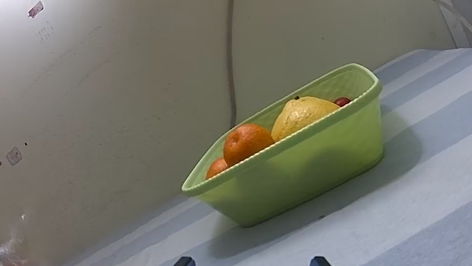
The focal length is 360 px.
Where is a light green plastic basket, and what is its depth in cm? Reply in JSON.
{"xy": [307, 179], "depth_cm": 25.8}
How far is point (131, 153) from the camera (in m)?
0.567
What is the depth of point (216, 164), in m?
0.286
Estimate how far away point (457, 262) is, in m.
0.136
